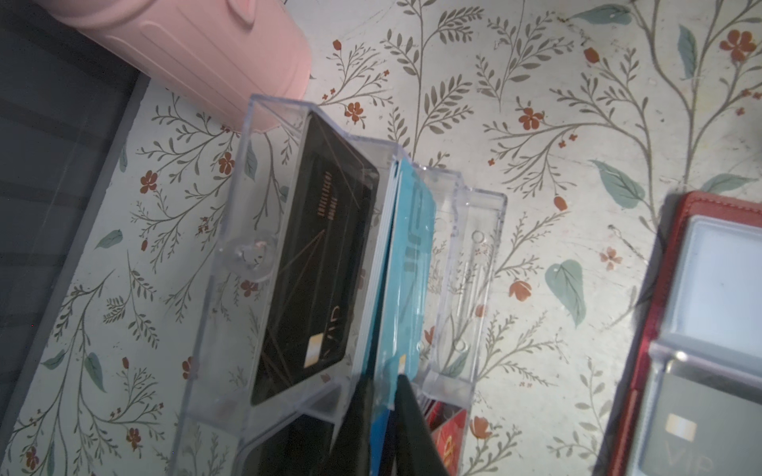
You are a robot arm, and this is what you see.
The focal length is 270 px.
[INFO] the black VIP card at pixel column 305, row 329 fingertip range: 3.3 centimetres
